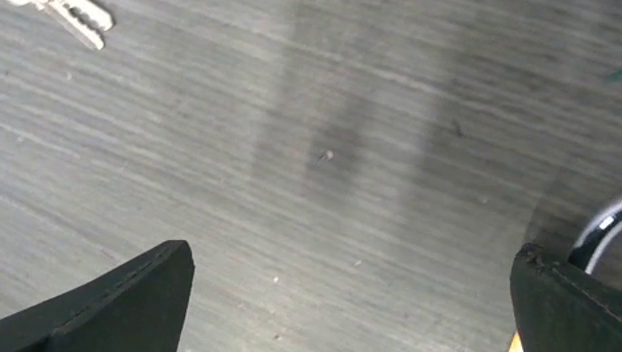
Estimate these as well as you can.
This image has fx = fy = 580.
Between the spot at (40, 254) and the spot at (390, 143), which is at greater depth?
The spot at (40, 254)
Estimate how far the spot at (97, 52) lies from the spot at (509, 199) in the physical scene.
13.3 centimeters
Please compare the spot at (229, 299) and the spot at (212, 4) and say which is nearer to the camera.
The spot at (212, 4)
Looking at this photo, is the spot at (97, 52) or the spot at (509, 199) farther from where the picture was taken?
The spot at (97, 52)
Between the spot at (458, 56) and the spot at (229, 299), how far is it?
12.1 centimeters
Work out how far the spot at (458, 56) is from the camera's viewpoint.
13.5 centimeters
If I drew a straight line from the spot at (40, 254) to the spot at (212, 4), how long would it be?
14.7 centimeters
